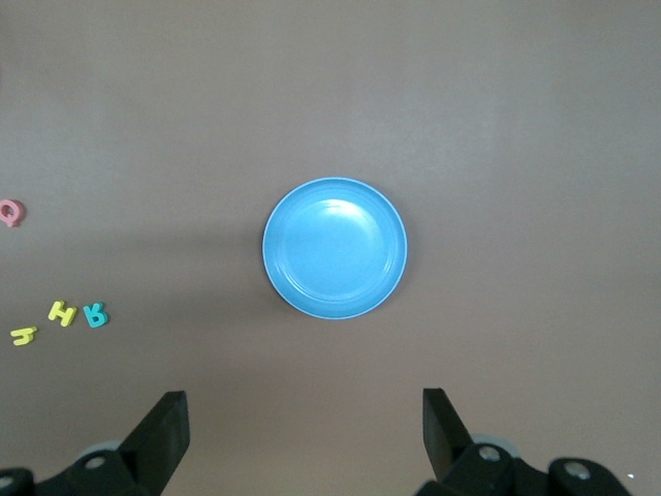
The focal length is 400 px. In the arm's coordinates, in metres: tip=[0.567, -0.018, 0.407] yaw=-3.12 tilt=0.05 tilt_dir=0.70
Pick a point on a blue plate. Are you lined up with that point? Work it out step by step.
Blue plate: at (334, 247)
Where the gripper would land: (334, 249)
Offset right in the picture ≈ 0.000 m
Offset up in the picture ≈ 0.002 m
Picture right, in the arm's axes = (cos(yaw), sin(yaw)) = (cos(-3.12), sin(-3.12)) = (-1.000, -0.022)
Picture up, in the arm's axes = (-sin(yaw), cos(yaw)) = (0.022, -1.000)
Move = offset right · picture right + offset up · picture up = 0.000 · (-1.000, -0.022) + 0.002 · (0.022, -1.000) = (0.000, -0.002) m
New position = tip + move = (0.567, -0.018) + (0.000, -0.002) = (0.567, -0.020) m
Length of the move = √(0.000² + (-0.002)²) = 0.002 m
Lined up (within 0.02 m)? 0.002 < 0.02, so yes
